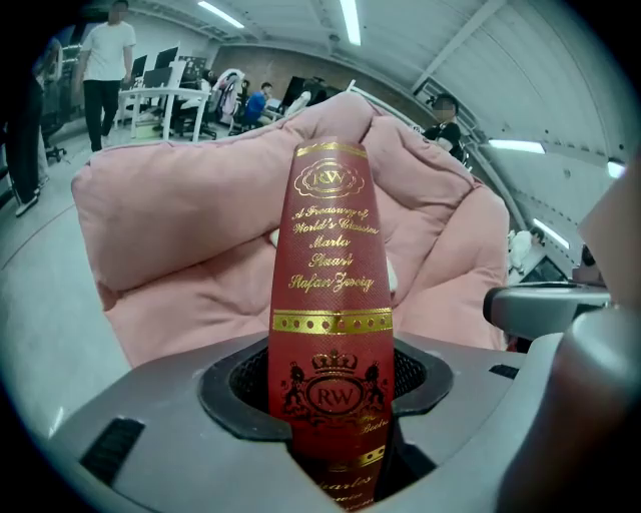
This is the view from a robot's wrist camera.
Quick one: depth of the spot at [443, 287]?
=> 26.9 cm
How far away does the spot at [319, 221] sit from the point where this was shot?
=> 7.5 cm
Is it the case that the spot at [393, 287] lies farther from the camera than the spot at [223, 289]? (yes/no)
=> yes
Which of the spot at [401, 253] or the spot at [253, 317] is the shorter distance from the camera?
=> the spot at [253, 317]
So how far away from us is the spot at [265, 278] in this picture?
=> 26.2 cm
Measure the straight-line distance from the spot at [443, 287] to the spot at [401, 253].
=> 12.7 cm
